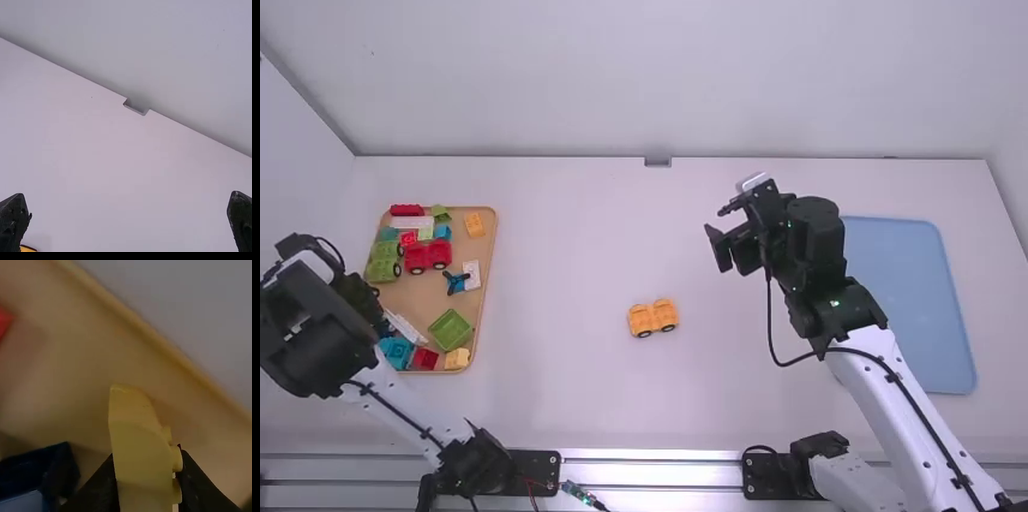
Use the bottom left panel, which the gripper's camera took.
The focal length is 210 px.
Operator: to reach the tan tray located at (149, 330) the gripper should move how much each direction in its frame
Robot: right by 1 millimetre, up by 58 millimetres and forward by 9 millimetres
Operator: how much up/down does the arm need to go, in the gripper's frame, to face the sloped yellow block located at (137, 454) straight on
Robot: up by 21 millimetres
